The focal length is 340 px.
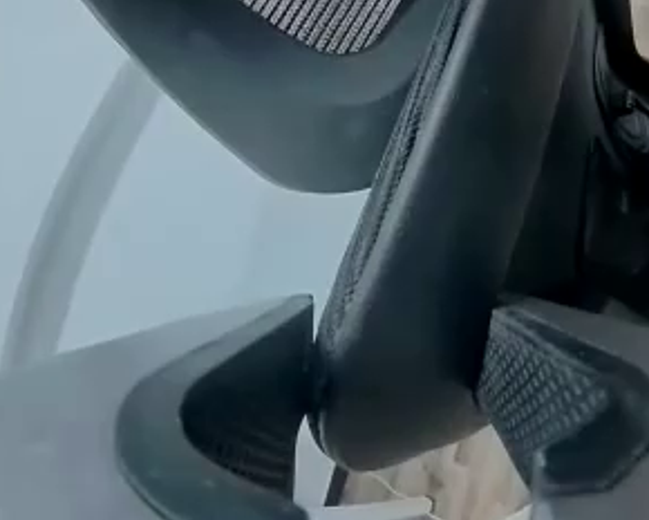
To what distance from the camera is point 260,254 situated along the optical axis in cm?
136.5

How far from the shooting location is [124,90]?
3.508 ft

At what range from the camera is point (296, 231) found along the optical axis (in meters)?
1.345

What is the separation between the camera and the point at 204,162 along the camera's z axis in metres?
1.251

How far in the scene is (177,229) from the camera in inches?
49.08

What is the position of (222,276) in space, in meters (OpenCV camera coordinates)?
(-0.385, 0.073, 1.341)

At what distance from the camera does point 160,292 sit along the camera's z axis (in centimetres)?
125.2

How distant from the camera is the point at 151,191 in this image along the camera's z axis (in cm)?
118.3

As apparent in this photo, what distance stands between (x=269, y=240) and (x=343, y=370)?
127.0cm

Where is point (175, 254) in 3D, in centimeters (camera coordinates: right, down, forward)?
(-54.0, 0.0, 125.4)

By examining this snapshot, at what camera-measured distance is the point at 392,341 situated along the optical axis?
4.05 inches

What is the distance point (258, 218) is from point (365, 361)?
128.3 centimetres

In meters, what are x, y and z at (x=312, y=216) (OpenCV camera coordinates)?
(-0.050, -0.167, 1.348)

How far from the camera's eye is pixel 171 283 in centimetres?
126.2

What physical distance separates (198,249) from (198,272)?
8.3cm
